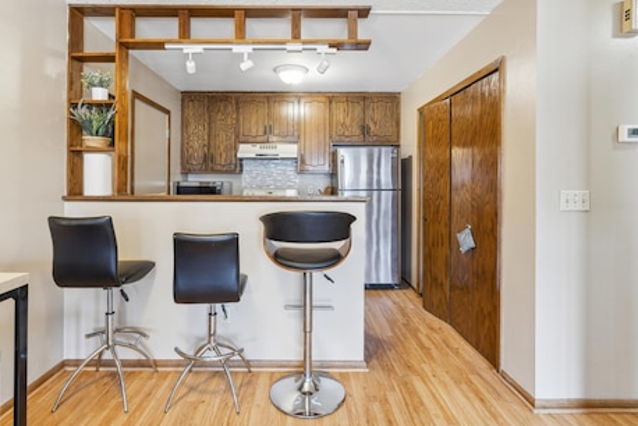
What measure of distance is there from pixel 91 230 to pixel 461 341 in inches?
106

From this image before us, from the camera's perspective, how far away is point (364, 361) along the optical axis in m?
2.50

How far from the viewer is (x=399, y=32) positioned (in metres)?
2.71

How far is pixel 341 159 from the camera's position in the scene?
4.17 m

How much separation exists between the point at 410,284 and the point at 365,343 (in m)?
1.75

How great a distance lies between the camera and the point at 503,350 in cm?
239

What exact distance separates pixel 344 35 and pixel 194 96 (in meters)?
2.46

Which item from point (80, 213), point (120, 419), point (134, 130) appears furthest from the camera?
point (134, 130)

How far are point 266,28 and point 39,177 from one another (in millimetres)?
1805

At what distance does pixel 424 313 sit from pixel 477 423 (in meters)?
1.59

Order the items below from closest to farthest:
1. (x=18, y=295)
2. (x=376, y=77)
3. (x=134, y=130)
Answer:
(x=18, y=295), (x=134, y=130), (x=376, y=77)

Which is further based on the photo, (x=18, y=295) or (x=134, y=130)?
(x=134, y=130)

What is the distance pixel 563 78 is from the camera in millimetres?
1946

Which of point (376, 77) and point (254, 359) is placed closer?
point (254, 359)

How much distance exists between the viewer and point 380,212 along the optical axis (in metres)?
4.23

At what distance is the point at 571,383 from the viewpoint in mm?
2077

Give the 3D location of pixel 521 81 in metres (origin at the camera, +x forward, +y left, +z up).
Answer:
(2.08, -1.17, 0.77)

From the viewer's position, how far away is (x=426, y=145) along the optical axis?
11.9ft

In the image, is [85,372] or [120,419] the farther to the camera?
[85,372]

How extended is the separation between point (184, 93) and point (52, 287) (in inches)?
115

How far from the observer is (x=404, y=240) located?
454 cm

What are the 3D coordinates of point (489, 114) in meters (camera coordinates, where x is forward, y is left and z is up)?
(2.45, -1.16, 0.68)

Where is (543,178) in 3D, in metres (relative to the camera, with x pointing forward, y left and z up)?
(1.99, -1.21, 0.19)
